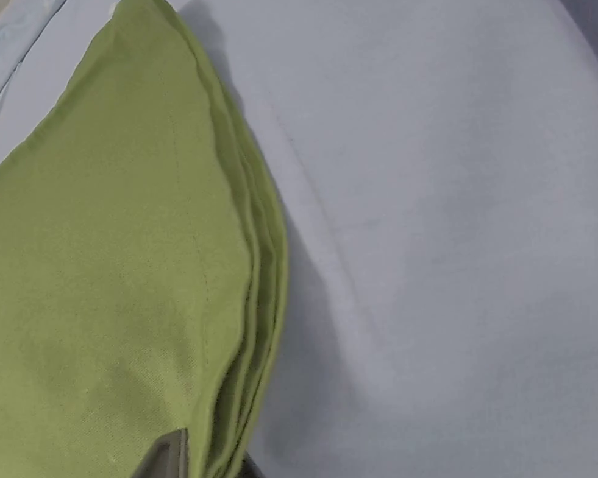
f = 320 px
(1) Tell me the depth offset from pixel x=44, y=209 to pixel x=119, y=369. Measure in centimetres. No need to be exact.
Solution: -5 centimetres
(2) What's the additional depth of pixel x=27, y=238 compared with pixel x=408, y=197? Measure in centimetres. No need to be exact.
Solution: 5 centimetres
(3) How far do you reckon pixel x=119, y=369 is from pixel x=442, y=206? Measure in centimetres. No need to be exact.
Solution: 12 centimetres
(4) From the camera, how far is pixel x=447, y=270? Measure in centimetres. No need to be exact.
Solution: 8 centimetres
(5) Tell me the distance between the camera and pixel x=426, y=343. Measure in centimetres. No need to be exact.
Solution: 8 centimetres
